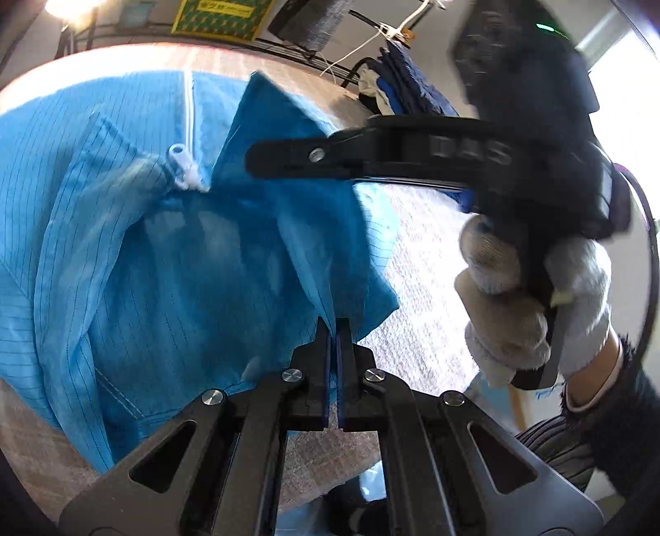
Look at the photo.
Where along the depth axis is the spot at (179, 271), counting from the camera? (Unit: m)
0.110 m.
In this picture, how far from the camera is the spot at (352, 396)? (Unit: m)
0.073 m.
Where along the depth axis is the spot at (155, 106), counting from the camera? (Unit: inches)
5.0 in.
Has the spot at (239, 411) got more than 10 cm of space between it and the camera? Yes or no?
No.
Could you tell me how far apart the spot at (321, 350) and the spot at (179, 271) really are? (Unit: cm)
7.9 cm.
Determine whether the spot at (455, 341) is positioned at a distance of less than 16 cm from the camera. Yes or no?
No.
